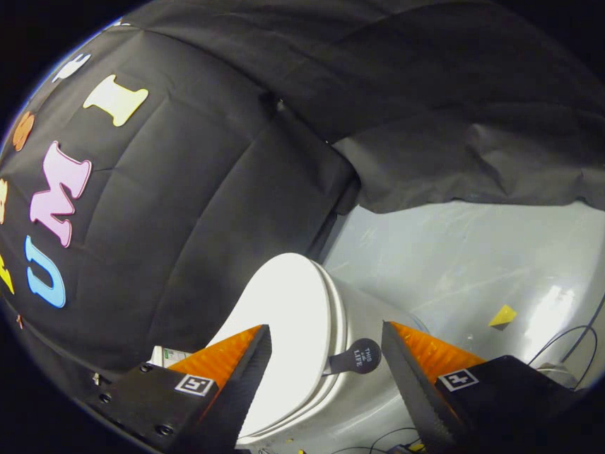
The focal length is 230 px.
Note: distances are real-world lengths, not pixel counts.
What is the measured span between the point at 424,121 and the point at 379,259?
453 mm

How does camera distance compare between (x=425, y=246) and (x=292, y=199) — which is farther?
(x=292, y=199)

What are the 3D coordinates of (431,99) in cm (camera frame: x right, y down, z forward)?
(29.2, -35.4, 40.4)

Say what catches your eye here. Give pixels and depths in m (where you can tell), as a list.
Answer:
- grey floor [469, 261]: 0.401 m
- white toilet [321, 394]
- small yellow marker [502, 316]: 0.278 m

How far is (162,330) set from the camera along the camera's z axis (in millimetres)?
672

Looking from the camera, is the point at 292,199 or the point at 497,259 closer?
the point at 497,259

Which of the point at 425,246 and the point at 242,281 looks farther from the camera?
the point at 242,281

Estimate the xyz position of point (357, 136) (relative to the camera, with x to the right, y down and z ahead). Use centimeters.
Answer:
(16.8, -33.6, 67.6)

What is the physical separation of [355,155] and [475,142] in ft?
1.36

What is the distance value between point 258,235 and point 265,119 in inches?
16.62

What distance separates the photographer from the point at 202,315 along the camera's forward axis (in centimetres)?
71.8

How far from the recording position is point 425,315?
41.7cm

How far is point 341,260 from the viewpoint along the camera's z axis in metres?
0.74

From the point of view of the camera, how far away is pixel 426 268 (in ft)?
1.59

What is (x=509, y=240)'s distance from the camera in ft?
1.12

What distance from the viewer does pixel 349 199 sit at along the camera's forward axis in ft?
2.93

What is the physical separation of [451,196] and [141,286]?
1000 mm

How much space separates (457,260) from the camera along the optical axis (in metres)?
0.43
